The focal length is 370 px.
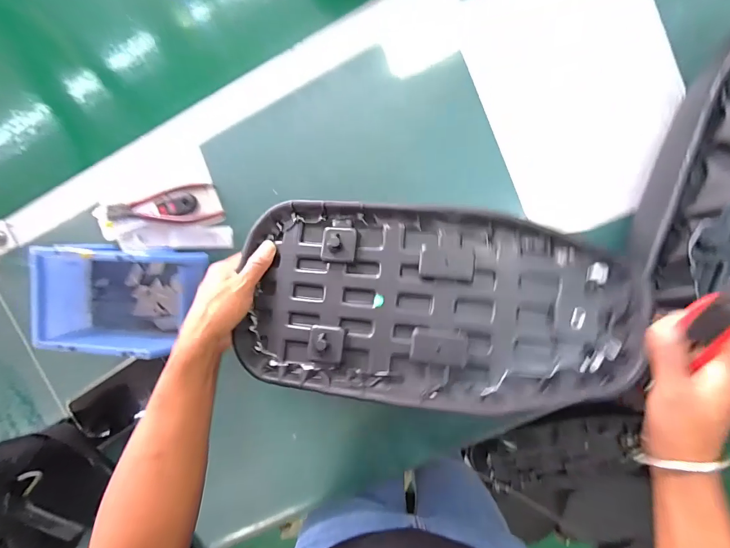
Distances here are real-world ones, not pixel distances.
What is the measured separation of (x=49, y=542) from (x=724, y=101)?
930mm

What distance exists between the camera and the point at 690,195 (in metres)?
0.347

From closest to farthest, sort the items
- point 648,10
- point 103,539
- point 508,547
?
point 103,539 < point 648,10 < point 508,547

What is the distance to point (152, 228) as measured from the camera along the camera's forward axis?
1.538 ft

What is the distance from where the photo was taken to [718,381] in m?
0.273

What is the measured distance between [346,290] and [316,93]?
24.9cm

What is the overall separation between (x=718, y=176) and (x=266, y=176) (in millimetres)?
466

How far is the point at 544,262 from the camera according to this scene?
1.091ft

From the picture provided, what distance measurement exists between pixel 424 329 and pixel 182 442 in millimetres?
241

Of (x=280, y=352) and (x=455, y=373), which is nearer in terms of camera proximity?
(x=455, y=373)

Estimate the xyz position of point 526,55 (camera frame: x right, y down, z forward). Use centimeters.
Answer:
(20.3, -27.3, 45.8)

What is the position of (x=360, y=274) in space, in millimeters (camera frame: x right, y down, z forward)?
(-5, 1, 367)

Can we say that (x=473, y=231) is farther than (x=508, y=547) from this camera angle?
No

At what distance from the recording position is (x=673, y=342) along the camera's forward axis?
0.933 ft

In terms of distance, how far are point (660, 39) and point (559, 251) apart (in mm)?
301

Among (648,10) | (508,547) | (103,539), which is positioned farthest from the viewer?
(508,547)

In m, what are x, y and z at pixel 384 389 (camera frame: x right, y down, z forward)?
(0.019, 0.107, 0.339)

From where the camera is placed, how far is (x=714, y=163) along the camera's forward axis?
1.111 ft

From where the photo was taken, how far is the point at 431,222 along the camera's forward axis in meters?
0.356

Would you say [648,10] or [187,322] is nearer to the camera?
[187,322]

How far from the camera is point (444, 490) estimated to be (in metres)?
0.573

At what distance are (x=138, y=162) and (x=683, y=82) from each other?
0.655m

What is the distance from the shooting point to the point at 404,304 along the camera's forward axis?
354mm
